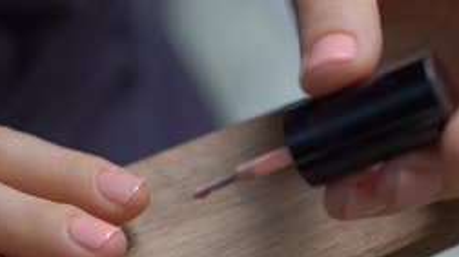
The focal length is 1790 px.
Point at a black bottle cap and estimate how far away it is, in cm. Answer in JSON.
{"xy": [368, 121], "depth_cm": 37.3}
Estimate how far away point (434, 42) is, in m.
0.456
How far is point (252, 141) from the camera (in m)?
0.444
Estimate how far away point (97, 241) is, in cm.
40.2
